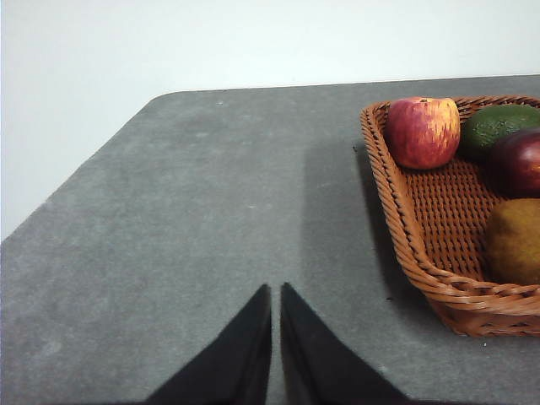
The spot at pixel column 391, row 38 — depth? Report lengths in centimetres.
65.2 centimeters
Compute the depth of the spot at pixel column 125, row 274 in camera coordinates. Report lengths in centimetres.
30.9 centimeters
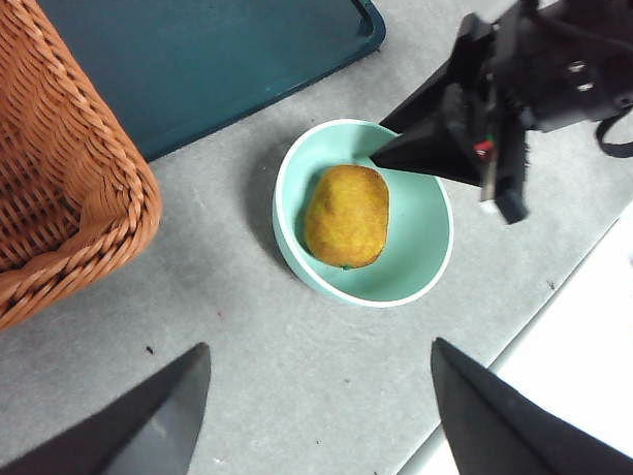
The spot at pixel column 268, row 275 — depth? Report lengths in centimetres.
30.6 centimeters
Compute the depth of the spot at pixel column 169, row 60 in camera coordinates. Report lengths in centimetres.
32.1 centimeters
